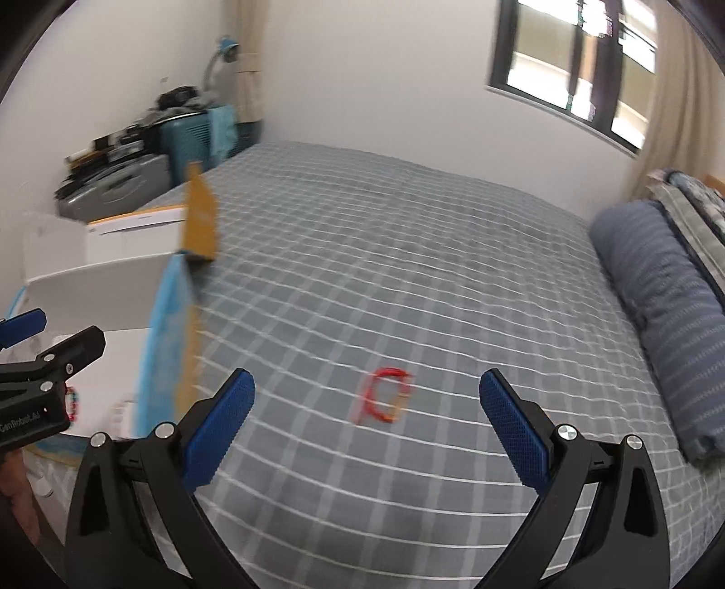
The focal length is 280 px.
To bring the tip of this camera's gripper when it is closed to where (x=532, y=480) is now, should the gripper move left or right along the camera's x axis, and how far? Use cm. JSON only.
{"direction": "right", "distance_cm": 4.7}

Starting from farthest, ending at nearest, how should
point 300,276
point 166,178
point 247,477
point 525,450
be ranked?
point 166,178, point 300,276, point 247,477, point 525,450

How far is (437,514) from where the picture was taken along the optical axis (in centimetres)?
20.2

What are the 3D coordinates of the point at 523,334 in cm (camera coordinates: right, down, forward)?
(26.6, 6.8, 43.0)

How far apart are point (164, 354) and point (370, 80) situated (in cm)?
113.8

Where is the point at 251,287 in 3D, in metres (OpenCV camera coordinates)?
(-0.194, -0.013, 0.429)

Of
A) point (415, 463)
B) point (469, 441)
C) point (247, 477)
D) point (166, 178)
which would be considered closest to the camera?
point (247, 477)

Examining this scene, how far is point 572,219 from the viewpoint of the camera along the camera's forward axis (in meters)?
0.85

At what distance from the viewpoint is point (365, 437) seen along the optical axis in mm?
261

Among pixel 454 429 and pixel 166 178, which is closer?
pixel 454 429

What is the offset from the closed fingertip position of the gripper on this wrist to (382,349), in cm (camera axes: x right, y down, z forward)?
(1.5, 3.6, 24.0)

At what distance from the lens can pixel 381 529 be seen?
188 mm

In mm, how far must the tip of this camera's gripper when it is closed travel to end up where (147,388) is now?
176

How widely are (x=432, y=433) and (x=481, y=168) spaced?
3.309ft

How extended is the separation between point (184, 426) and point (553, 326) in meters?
0.57

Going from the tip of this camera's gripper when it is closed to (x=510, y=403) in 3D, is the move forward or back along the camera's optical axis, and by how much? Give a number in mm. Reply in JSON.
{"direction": "back", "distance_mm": 48}

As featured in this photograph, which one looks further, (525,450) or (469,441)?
(469,441)

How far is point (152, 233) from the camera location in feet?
1.42

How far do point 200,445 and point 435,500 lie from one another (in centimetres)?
24.6

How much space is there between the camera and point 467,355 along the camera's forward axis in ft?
1.24

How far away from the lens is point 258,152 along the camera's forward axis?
3.321ft

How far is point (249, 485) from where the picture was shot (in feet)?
0.67

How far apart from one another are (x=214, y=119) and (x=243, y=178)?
0.34m

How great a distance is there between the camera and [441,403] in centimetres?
30.6

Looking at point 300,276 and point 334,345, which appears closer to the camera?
point 334,345

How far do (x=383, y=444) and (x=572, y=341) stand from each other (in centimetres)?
41.5

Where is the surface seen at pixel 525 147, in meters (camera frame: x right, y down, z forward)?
(0.596, -0.565, 0.843)
